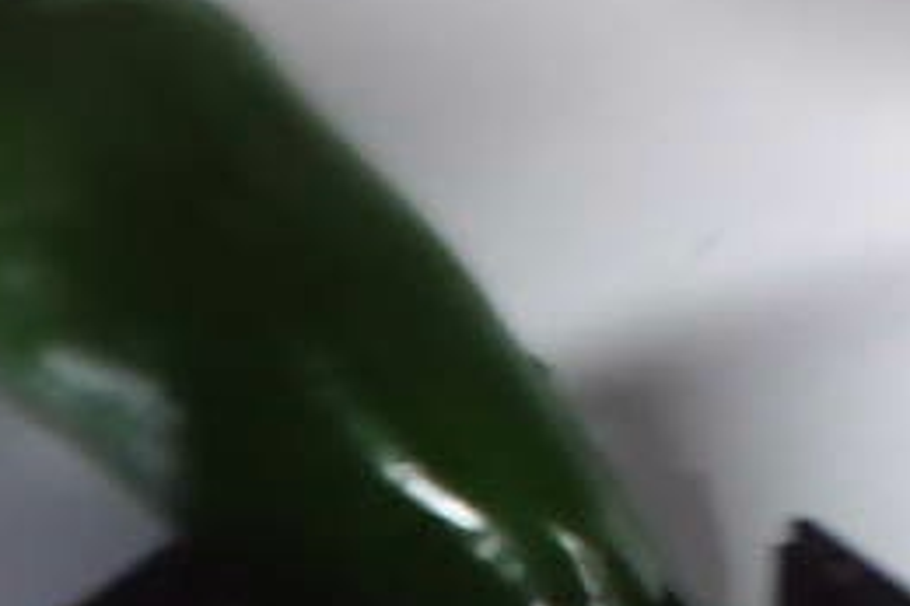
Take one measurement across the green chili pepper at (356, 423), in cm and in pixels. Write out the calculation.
Physical span ≈ 2.7 cm
Edges: (204, 562), (489, 303)
Apparent span = √((489 − 204)² + (562 − 303)²) = 385 px
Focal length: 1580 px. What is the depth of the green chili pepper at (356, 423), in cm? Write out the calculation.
Depth = focal length × physical span ÷ apparent span = 1580 × 2.7 ÷ 385 = 11.1 cm
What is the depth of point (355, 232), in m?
0.110
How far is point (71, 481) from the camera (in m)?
0.132
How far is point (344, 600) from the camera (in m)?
0.108
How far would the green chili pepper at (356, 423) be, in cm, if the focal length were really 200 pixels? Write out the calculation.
Depth = focal length × physical span ÷ apparent span = 200 × 2.7 ÷ 385 = 1.4 cm
